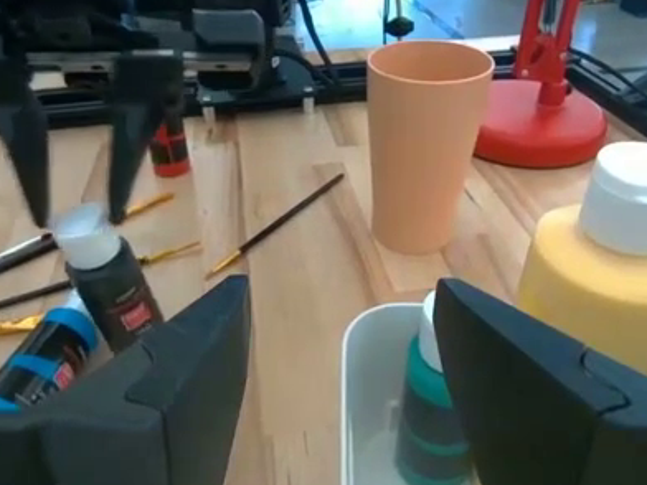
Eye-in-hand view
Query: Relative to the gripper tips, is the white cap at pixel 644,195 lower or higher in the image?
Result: higher
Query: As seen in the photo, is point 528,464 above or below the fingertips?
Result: below
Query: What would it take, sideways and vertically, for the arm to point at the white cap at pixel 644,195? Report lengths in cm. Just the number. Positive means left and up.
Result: (-7.9, 1.5)
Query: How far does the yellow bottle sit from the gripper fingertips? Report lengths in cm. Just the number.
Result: 8.4
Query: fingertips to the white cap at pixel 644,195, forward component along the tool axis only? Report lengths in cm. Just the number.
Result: 3.8
